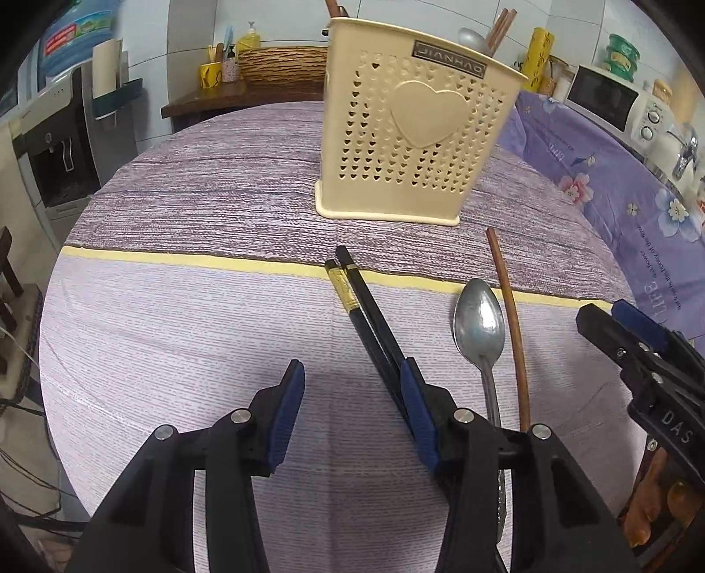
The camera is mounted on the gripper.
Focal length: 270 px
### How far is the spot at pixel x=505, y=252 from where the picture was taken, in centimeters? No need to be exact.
23

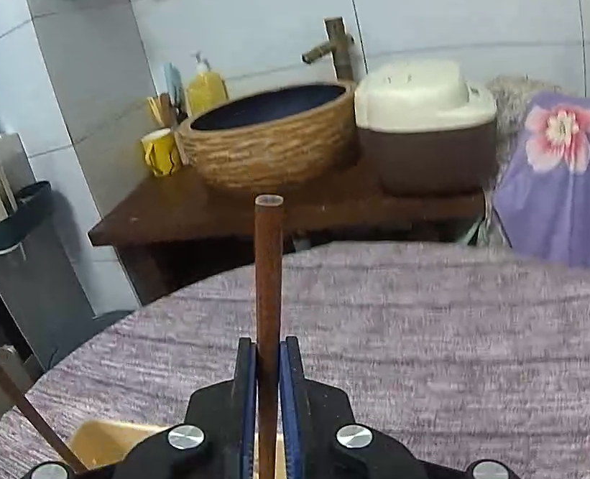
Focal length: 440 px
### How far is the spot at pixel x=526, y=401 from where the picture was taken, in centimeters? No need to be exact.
33

